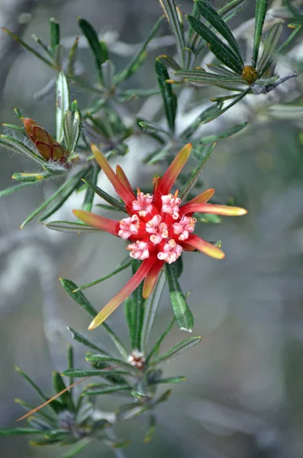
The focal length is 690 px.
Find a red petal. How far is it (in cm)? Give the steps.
Pixel: (124, 291)
Opposite edges: (90, 329), (155, 255)
Apparent span = √((155 − 90)² + (329 − 255)²) = 98 px
True span ≈ 2.6 cm
Depth = focal length × true span ÷ apparent span = 690 × 2.6 ÷ 98 = 18.3 cm
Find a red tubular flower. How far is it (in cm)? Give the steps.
Pixel: (154, 226)
Opposite edges: (93, 328), (191, 145)
Apparent span = √((191 − 93)² + (328 − 145)²) = 208 px
True span ≈ 5.7 cm
Depth = focal length × true span ÷ apparent span = 690 × 5.7 ÷ 208 = 18.9 cm
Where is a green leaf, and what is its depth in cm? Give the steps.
Pixel: (151, 311)
Opposite edges: (141, 350), (162, 272)
Apparent span = √((162 − 141)² + (350 − 272)²) = 81 px
True span ≈ 2.5 cm
Depth = focal length × true span ÷ apparent span = 690 × 2.5 ÷ 81 = 21.3 cm
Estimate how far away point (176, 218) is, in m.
0.186
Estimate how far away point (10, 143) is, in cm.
19.1
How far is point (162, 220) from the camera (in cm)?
18.9
